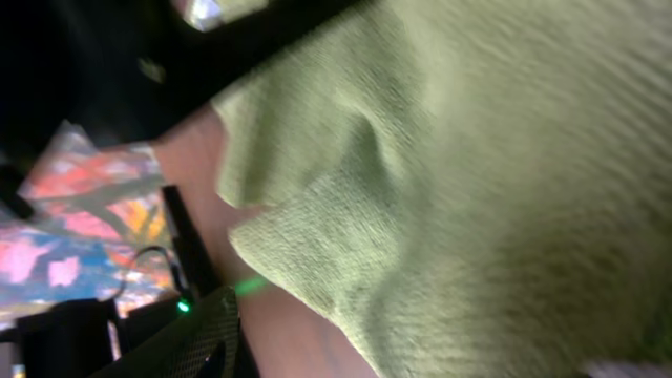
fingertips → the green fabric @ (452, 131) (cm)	5.8
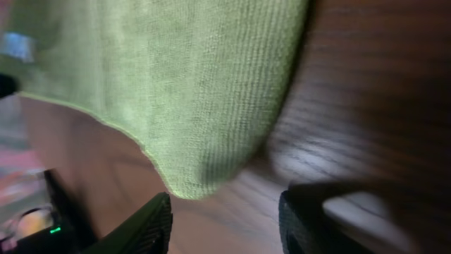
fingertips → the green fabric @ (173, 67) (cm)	7.9
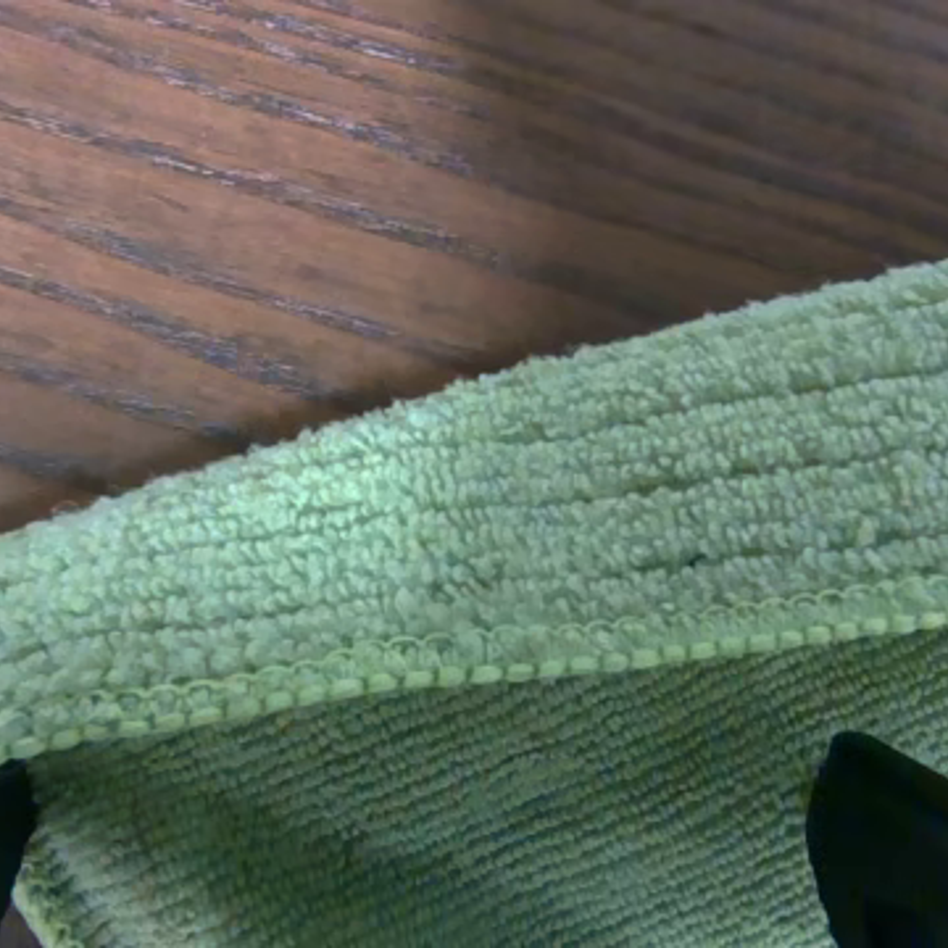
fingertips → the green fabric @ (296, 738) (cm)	1.4
